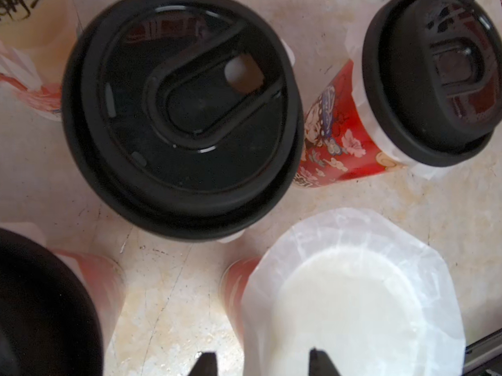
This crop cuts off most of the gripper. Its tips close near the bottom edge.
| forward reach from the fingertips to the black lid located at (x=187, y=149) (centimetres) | 2.8 |
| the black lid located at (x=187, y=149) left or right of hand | left |
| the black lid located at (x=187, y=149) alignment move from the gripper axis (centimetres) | left: 2.4, up: 6.4 |
